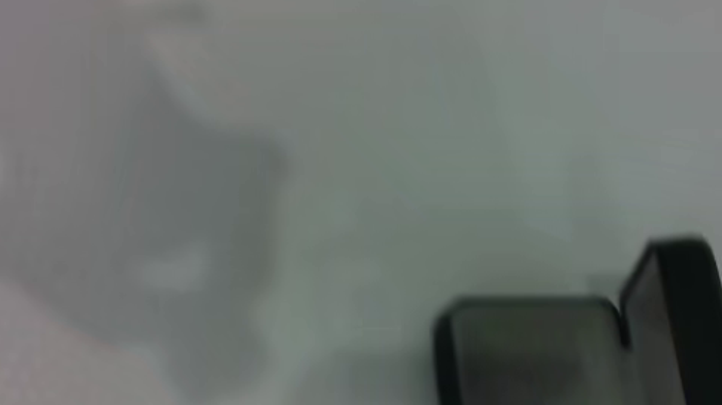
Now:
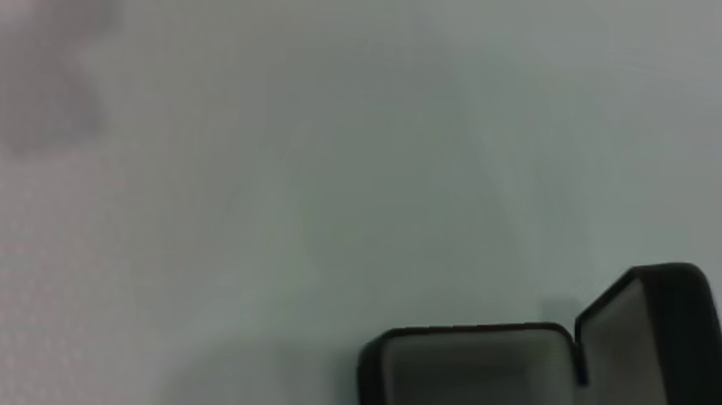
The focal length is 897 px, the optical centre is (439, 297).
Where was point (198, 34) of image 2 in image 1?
[279, 90]
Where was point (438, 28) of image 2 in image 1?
[479, 57]
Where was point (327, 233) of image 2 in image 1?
[398, 243]
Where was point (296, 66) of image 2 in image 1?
[361, 105]
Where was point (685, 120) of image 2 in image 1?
[710, 110]
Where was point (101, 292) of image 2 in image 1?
[223, 308]
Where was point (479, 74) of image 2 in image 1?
[518, 92]
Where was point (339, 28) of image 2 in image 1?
[394, 69]
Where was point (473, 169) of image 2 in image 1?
[518, 176]
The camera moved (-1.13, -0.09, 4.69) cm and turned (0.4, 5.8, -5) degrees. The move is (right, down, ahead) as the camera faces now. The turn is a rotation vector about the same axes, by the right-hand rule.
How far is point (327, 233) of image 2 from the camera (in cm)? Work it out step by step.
Match in image 1: (398, 243)
Lens distortion: small
Without the rotation = (398, 243) rotated by (-0.4, -5.8, 5) degrees = (311, 241)
Disparity in x = 311 - 327 = -16 px
Pixels from centre = 311 - 439 = -128 px
Depth = (focal length · move right - pixels from centre · move ahead) / disparity = (897 · (-1.13) - (-128) · 4.69) / (-16) = (-1013.61 - (-600.32)) / (-16) = -413.29 / (-16) = 25.8 cm
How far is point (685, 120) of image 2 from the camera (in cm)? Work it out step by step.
Match in image 1: (710, 110)
Lens distortion: small
Without the rotation = (710, 110) rotated by (-0.4, -5.8, 5) degrees = (628, 141)
Disparity in x = 628 - 685 = -57 px
Pixels from centre = 628 - 439 = 189 px
Depth = (focal length · move right - pixels from centre · move ahead) / disparity = (897 · (-1.13) - 189 · 4.69) / (-57) = (-1013.61 - 886.41) / (-57) = -1900.02 / (-57) = 33.3 cm
